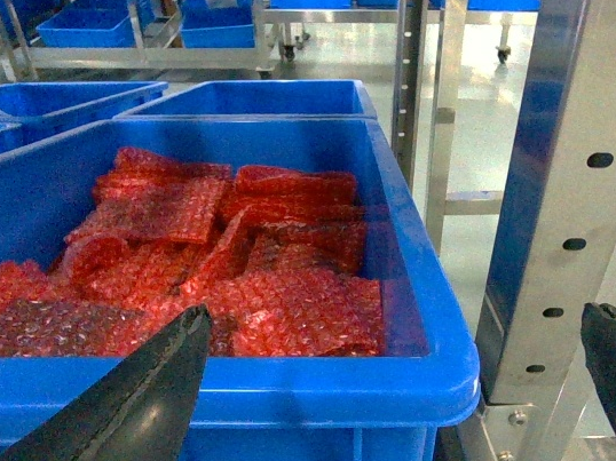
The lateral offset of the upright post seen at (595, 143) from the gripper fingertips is 4.1 inches right.
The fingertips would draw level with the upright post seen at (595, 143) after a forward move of 5.2 inches.
